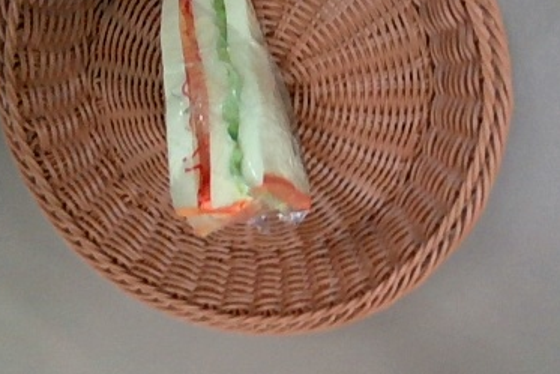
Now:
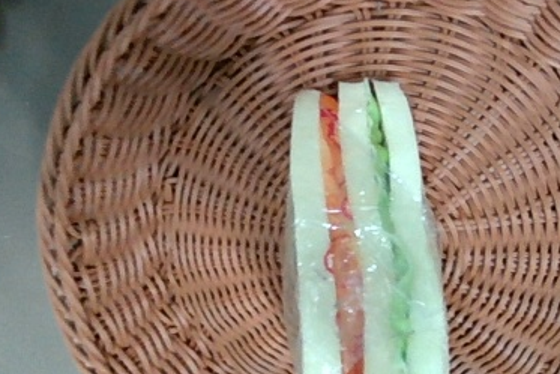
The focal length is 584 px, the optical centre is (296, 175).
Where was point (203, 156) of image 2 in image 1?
[115, 56]
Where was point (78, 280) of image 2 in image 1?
[41, 163]
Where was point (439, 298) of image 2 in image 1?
[259, 97]
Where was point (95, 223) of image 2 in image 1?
[44, 119]
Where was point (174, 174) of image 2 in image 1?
[98, 75]
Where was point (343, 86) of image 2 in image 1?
out of view
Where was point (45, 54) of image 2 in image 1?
out of view
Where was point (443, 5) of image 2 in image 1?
out of view
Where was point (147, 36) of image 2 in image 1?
out of view
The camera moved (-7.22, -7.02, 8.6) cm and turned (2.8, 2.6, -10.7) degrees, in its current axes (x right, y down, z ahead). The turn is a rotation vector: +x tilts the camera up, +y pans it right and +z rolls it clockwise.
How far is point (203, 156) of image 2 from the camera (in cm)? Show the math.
Match in image 1: (115, 56)
Lens distortion: small
Without the rotation = (115, 56) rotated by (-2.8, -2.6, 10.7) degrees = (111, 50)
Disparity in y = 50 - 156 = -106 px
Pixels from centre = 50 - 175 = -125 px
Depth = (focal length * move down - pixels from centre * move ahead) / disparity = (584 * (-7.02) - (-125) * 8.6) / (-106) = (-4099.68 - (-1075)) / (-106) = -3024.68 / (-106) = 28.5 cm
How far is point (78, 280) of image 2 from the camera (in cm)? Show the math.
Match in image 1: (41, 163)
Lens distortion: small
Without the rotation = (41, 163) rotated by (-2.8, -2.6, 10.7) degrees = (14, 141)
Disparity in y = 141 - 280 = -139 px
Pixels from centre = 141 - 175 = -34 px
Depth = (focal length * move down - pixels from centre * move ahead) / disparity = (584 * (-7.02) - (-34) * 8.6) / (-139) = (-4099.68 - (-292.4)) / (-139) = -3807.28 / (-139) = 27.4 cm
